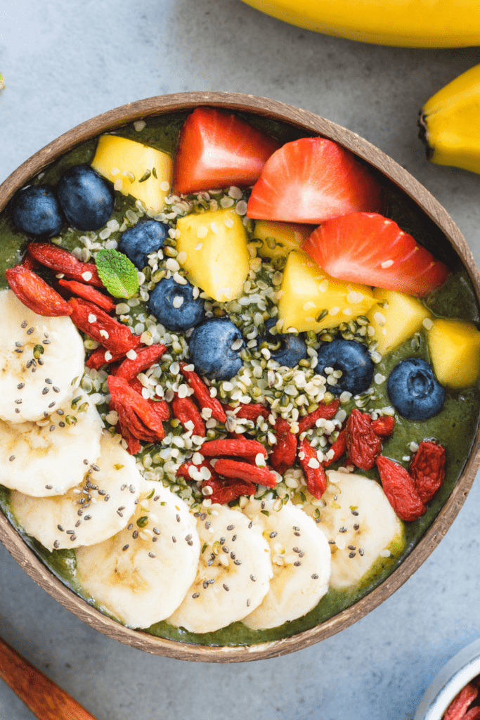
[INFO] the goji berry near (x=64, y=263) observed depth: 19.7 cm
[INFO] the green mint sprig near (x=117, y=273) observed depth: 19.7 cm
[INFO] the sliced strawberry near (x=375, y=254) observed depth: 19.5 cm
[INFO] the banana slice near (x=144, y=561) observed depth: 19.7 cm
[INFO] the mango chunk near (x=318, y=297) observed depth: 19.7 cm
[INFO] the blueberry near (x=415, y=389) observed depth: 19.7 cm
